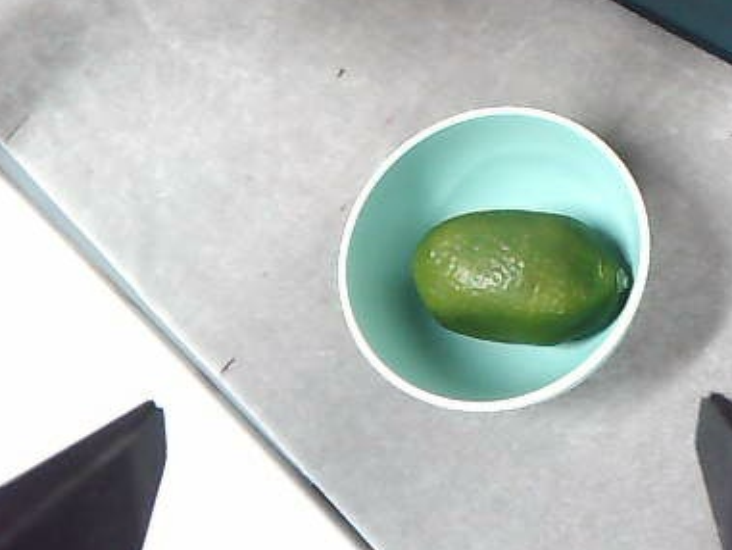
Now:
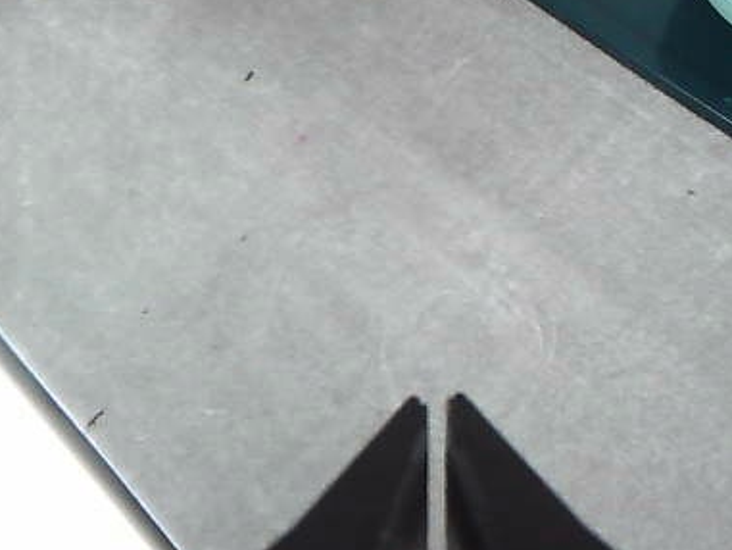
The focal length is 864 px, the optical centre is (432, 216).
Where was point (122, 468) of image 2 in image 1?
[251, 405]
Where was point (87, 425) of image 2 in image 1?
[221, 371]
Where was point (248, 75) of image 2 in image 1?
[340, 72]
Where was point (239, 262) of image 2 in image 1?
[340, 228]
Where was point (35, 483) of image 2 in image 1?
[181, 422]
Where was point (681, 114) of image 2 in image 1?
[721, 68]
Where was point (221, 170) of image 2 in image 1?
[322, 152]
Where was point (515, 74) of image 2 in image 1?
[571, 47]
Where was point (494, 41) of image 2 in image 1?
[551, 21]
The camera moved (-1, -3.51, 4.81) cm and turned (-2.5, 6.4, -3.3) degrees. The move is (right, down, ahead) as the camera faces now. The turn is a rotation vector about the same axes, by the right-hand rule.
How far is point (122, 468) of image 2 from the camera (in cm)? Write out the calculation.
Match in image 1: (251, 405)
Lens distortion: small
With the camera's turn undone = (251, 405) rotated by (2.5, -6.4, 3.3) degrees = (140, 357)
Disparity in y = 357 - 468 = -111 px
Pixels from centre = 357 - 216 = 141 px
Depth = (focal length * move down - pixels from centre * move ahead) / disparity = (864 * (-3.51) - 141 * 4.81) / (-111) = (-3032.64 - 678.21) / (-111) = -3710.85 / (-111) = 33.4 cm
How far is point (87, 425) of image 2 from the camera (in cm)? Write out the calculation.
Match in image 1: (221, 371)
Lens distortion: small
With the camera's turn undone = (221, 371) rotated by (2.5, -6.4, 3.3) degrees = (109, 322)
Disparity in y = 322 - 425 = -103 px
Pixels from centre = 322 - 216 = 106 px
Depth = (focal length * move down - pixels from centre * move ahead) / disparity = (864 * (-3.51) - 106 * 4.81) / (-103) = (-3032.64 - 509.86) / (-103) = -3542.5 / (-103) = 34.4 cm
